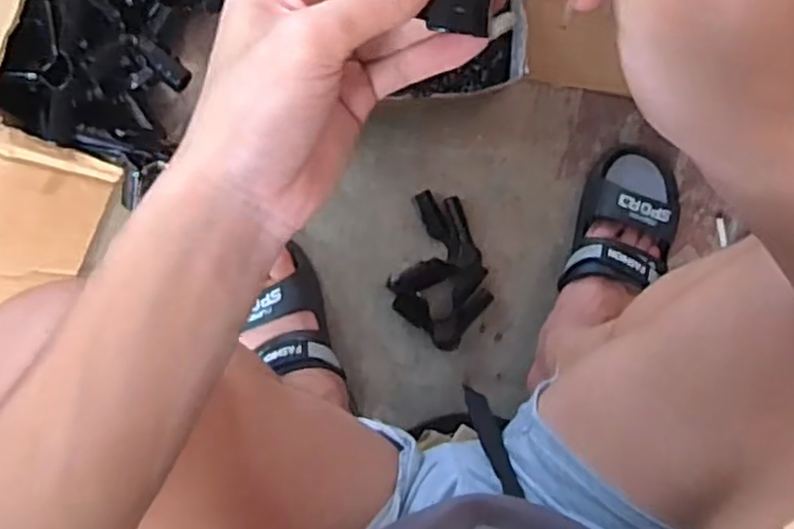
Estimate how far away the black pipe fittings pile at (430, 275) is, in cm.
75.9
